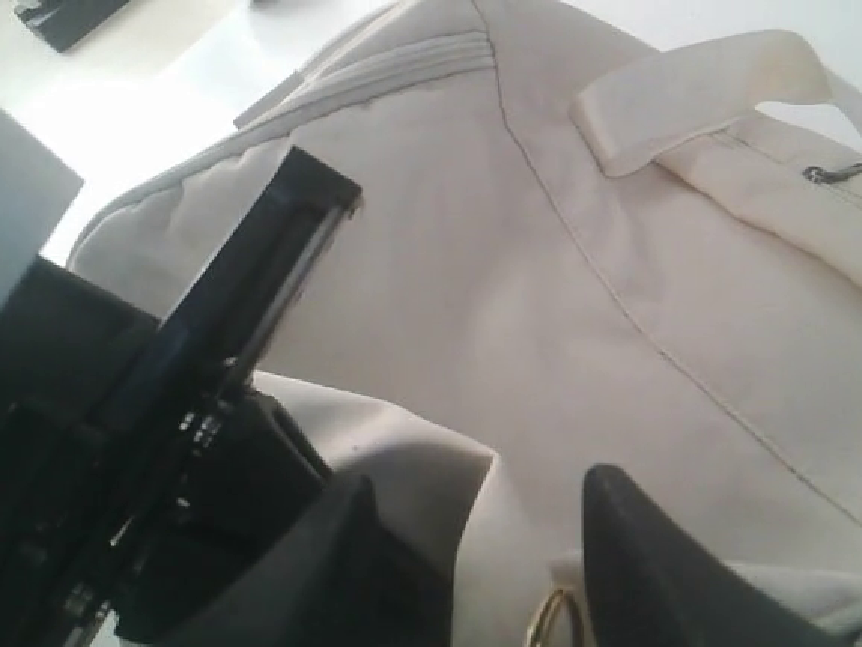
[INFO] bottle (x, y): No bottle in this image
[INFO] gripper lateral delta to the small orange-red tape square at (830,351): No small orange-red tape square visible
